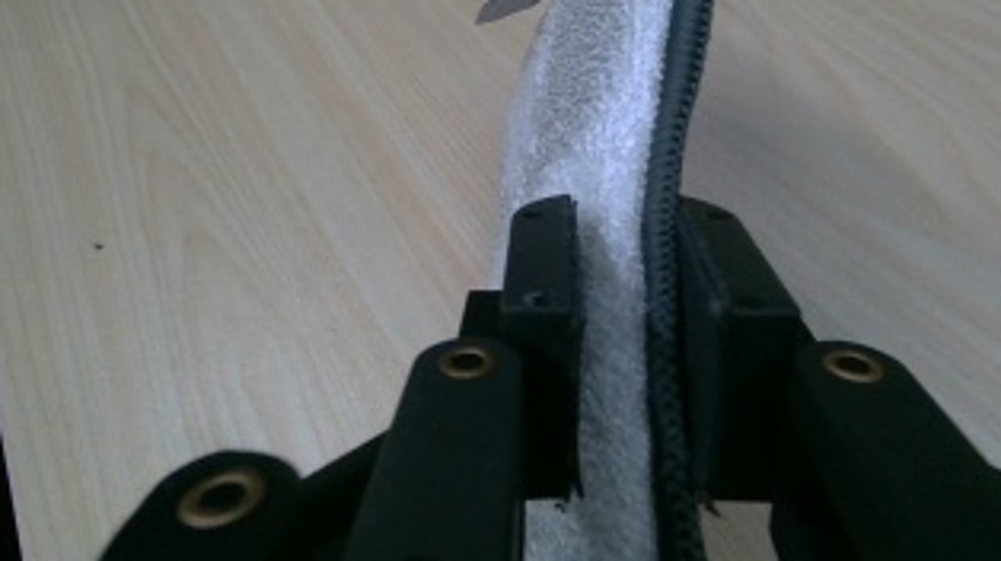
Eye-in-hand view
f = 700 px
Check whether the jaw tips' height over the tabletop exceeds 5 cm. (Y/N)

Y.

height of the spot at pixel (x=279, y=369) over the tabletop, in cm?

About 0.0 cm.

